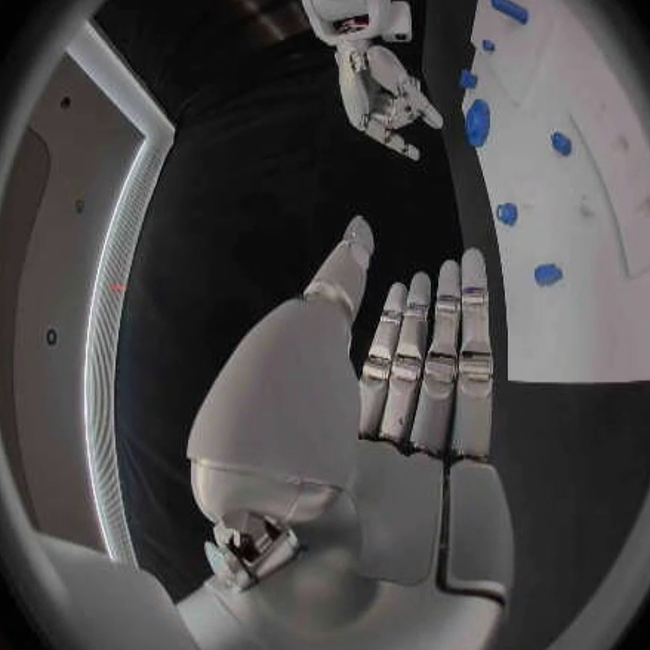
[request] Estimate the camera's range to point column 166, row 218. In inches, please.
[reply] 33.6 inches
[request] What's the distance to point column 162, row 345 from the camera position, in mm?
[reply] 661 millimeters
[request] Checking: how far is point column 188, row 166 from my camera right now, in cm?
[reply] 94.2 centimeters
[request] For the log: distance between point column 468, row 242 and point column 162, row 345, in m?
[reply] 1.000 meters
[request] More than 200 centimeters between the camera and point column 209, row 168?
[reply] no
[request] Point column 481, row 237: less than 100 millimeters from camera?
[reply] no
